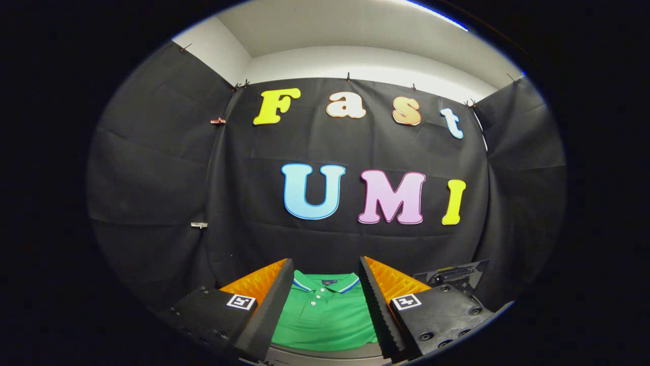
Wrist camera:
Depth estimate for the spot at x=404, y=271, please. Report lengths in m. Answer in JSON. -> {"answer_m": 0.767}
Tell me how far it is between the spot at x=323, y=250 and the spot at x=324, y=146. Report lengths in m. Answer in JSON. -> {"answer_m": 0.610}
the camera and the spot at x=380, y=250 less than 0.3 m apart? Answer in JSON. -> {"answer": false}
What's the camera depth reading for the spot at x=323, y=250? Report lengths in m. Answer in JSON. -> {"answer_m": 0.787}
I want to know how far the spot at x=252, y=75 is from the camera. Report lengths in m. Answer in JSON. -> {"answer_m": 0.886}
